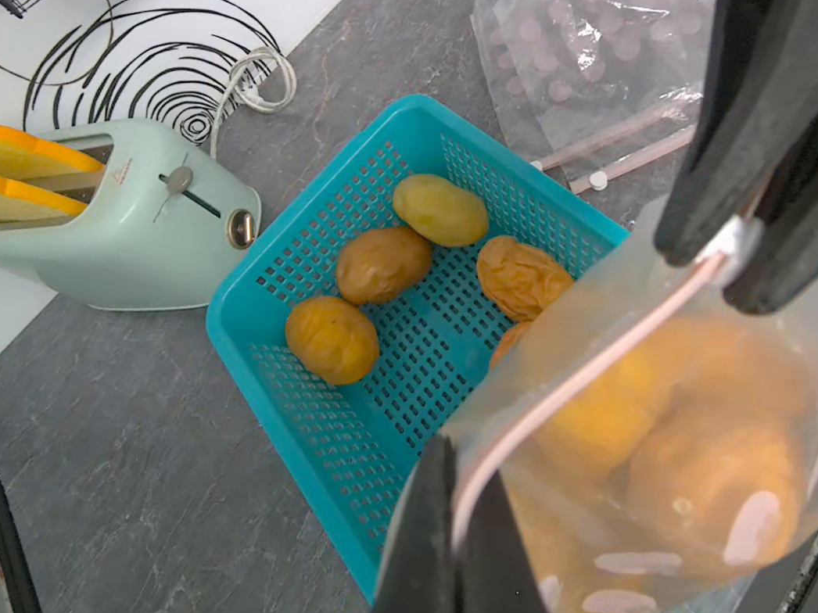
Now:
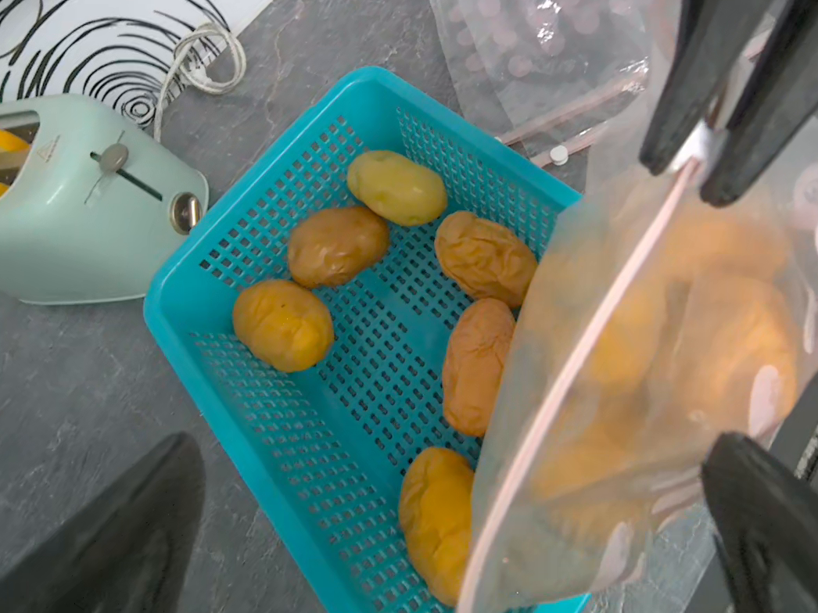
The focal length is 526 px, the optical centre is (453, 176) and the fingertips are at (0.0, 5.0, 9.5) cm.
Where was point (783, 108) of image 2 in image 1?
out of view
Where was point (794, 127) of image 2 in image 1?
out of view
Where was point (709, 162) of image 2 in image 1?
[740, 258]
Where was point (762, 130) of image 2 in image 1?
[813, 235]
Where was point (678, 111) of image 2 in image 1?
[711, 198]
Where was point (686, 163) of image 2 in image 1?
[711, 256]
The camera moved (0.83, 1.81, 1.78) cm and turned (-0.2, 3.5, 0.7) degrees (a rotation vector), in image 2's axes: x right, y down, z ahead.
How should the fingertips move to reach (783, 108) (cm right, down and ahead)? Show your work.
Match in image 1: out of view, so can't triangulate
Estimated depth ≈ 10.5 cm
Right of the camera = (x - centre x) × depth / focal length = (783 - 453) × 10.5 / 526 = 6.6 cm
Down from the camera = (y - centre y) × depth / focal length = (108 - 176) × 10.5 / 526 = -1.4 cm
Offset = (right, down, depth) - fingertips = (6.6, -1.4, 10.5) - (0.0, 5.0, 9.5) = (6.6, -6.4, 1.0) cm
Is that point where the fingertips would close? no
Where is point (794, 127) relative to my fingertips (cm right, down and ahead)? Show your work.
Match in image 1: out of view, so can't triangulate
Estimated depth ≈ 10.5 cm
Right of the camera = (x - centre x) × depth / focal length = (794 - 453) × 10.5 / 526 = 6.8 cm
Down from the camera = (y - centre y) × depth / focal length = (127 - 176) × 10.5 / 526 = -1.0 cm
Offset = (right, down, depth) - fingertips = (6.8, -1.0, 10.5) - (0.0, 5.0, 9.5) = (6.8, -6.0, 1.0) cm
Is that point where the fingertips would close? no
